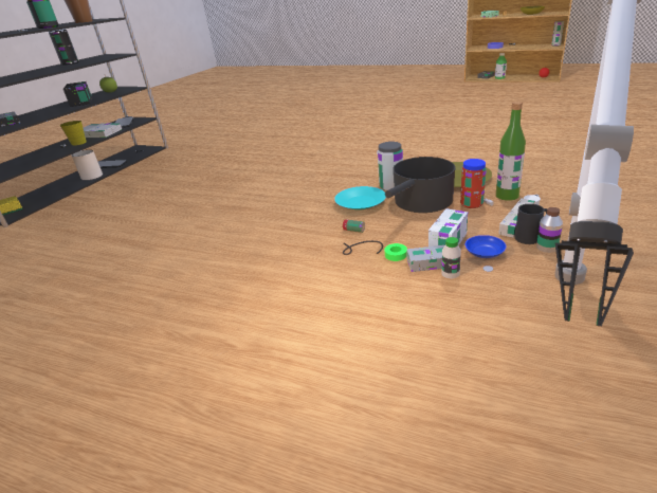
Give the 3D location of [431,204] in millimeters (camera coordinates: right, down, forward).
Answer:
(326, -132, 1422)

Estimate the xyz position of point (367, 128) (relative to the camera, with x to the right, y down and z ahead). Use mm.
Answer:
(199, -585, 2273)

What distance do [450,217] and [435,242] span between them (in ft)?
0.314

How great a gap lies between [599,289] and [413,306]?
0.438 m

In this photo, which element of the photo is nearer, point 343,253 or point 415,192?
point 343,253

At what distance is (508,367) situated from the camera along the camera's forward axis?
0.852 m

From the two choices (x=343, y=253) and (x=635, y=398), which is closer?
(x=635, y=398)

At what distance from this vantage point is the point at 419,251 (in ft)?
3.887

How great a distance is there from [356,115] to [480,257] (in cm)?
153.5

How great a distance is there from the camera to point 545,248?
3.831ft

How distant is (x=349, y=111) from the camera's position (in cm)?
257.8

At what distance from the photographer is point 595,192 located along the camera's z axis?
0.627 metres

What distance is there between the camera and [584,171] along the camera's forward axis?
939mm

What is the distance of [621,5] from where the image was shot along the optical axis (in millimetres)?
788

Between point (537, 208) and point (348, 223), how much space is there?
1.762 ft

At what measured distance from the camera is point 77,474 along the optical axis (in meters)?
0.778

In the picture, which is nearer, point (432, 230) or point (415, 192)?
point (432, 230)

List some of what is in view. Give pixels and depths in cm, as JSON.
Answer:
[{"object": "box", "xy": [448, 227], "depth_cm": 120.1}, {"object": "mug", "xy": [528, 223], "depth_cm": 118.4}]
